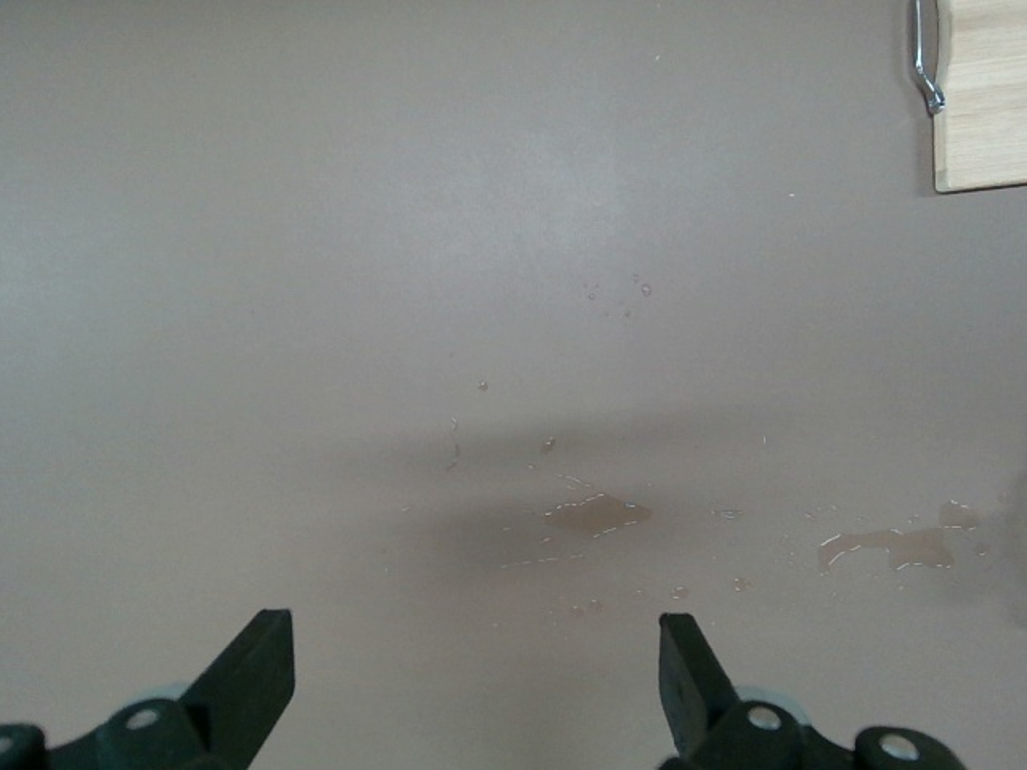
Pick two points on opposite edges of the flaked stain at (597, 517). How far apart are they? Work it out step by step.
Physical size ≈ 3.6 cm
Edges: (592, 496), (603, 535)
Size in the image = √((603 − 592)² + (535 − 496)²) = 41 px
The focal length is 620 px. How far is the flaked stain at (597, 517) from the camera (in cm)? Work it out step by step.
Depth = focal length × physical size ÷ size in the image = 620 × 3.6 ÷ 41 = 54.4 cm
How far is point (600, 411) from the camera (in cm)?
52.8
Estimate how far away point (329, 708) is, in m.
0.580
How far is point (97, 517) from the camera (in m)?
0.562
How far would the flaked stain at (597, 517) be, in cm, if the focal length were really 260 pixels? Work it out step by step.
Depth = focal length × physical size ÷ size in the image = 260 × 3.6 ÷ 41 = 22.8 cm
